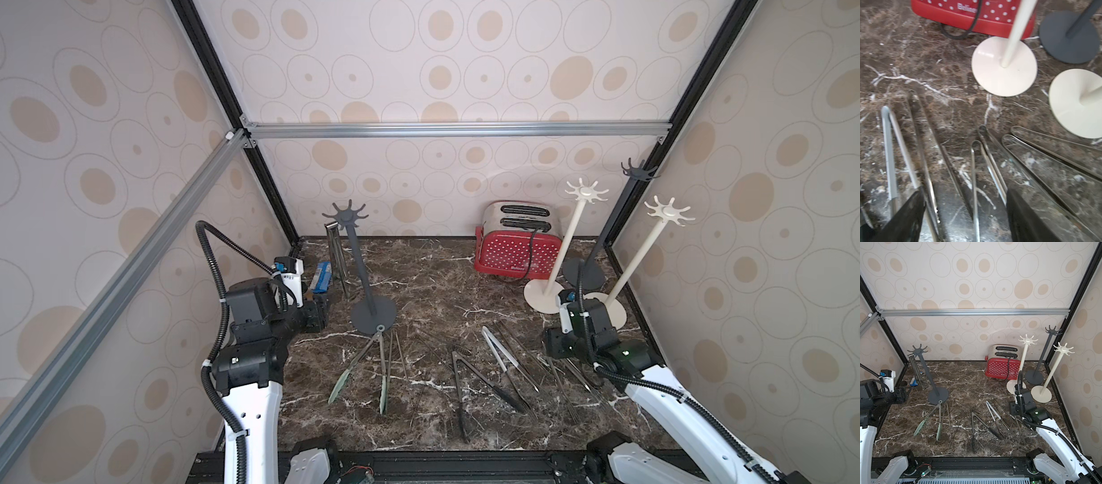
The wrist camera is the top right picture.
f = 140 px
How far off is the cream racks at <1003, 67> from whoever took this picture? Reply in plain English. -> The distance from the camera to the cream racks at <1003, 67> comes out to 29.6 centimetres.
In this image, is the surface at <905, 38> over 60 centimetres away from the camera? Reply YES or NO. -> NO
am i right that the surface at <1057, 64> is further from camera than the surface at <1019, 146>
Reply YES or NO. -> YES
